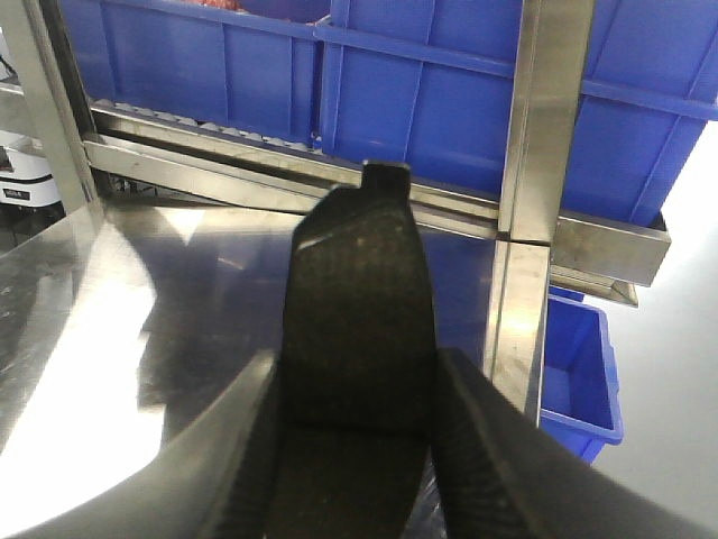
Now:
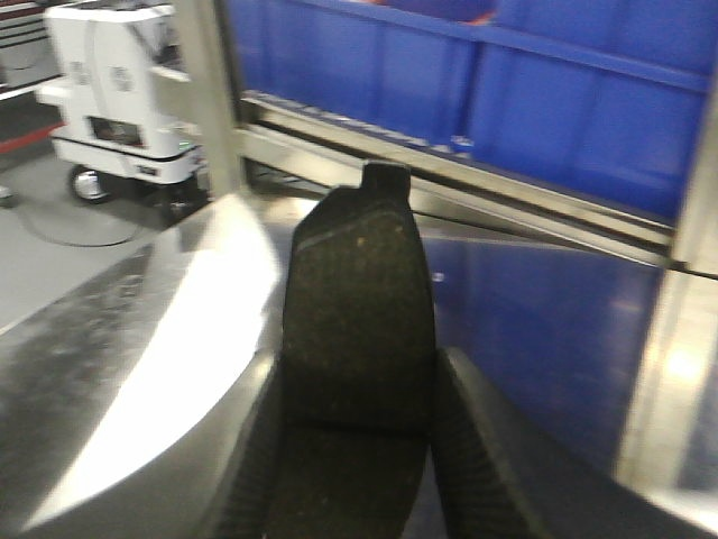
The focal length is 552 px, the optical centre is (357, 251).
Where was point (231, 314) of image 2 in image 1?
[77, 327]
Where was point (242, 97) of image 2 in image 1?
[90, 107]
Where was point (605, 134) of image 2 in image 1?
[436, 122]
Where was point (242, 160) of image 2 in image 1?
[92, 171]
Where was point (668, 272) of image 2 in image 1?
[496, 243]
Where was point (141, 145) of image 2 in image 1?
[7, 167]
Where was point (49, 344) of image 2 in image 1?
out of view
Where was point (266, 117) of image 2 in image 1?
[114, 126]
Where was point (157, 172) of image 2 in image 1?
[27, 195]
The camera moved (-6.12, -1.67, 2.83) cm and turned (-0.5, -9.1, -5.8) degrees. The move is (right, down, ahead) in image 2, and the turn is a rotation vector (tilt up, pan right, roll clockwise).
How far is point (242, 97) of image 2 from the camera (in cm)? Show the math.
In image 1: (90, 107)
Lens distortion: small
Without the rotation = (90, 107) rotated by (0.5, 9.1, 5.8) degrees = (205, 90)
Parallax in x = 205 - 242 = -37 px
Pixels from centre = 205 - 357 = -152 px
Depth = (focal length * move right - pixels from centre * move ahead) / parallax = (552 * (-6.12) - (-152) * 2.83) / (-37) = (-3378.24 - (-430.16)) / (-37) = -2948.08 / (-37) = 79.7 cm
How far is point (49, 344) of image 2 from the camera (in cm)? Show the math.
In image 1: out of view, so can't triangulate
Depth ≈ 50.5 cm
